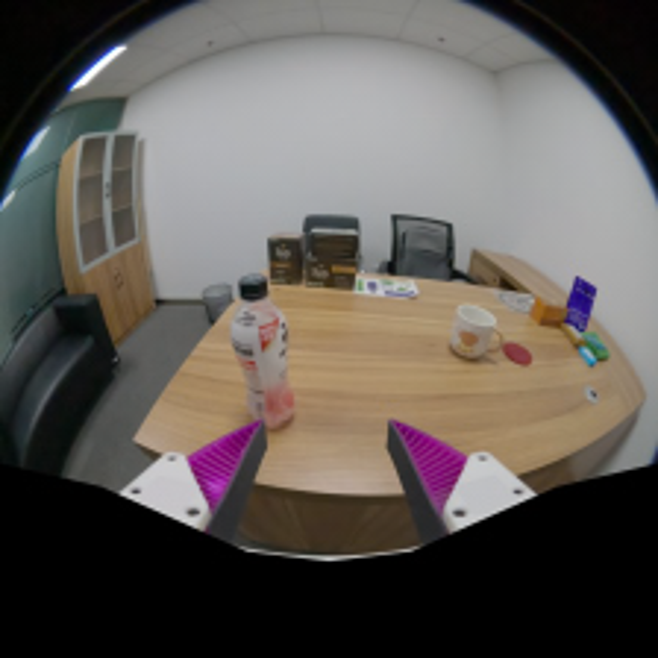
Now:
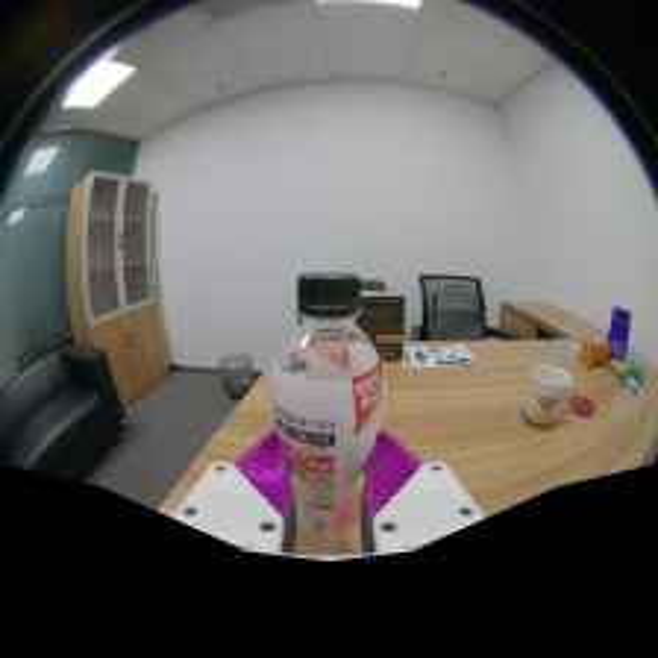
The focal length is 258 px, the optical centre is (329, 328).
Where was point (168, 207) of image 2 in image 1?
[155, 152]
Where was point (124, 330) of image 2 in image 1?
[113, 272]
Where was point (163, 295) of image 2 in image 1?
[148, 233]
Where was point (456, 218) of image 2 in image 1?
[436, 166]
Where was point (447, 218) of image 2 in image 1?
[427, 165]
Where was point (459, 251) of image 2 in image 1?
[436, 195]
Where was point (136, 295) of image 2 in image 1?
[124, 237]
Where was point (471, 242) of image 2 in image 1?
[449, 189]
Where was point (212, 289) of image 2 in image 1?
[196, 224]
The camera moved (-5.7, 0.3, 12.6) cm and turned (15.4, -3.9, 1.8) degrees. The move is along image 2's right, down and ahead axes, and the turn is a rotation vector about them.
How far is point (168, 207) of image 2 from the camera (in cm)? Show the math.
Match in image 1: (155, 152)
Lens distortion: too large to triangulate
Depth by eye ≈ 176.0 cm
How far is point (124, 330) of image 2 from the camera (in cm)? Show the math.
Match in image 1: (113, 272)
Lens distortion: too large to triangulate
Depth by eye ≈ 152.1 cm
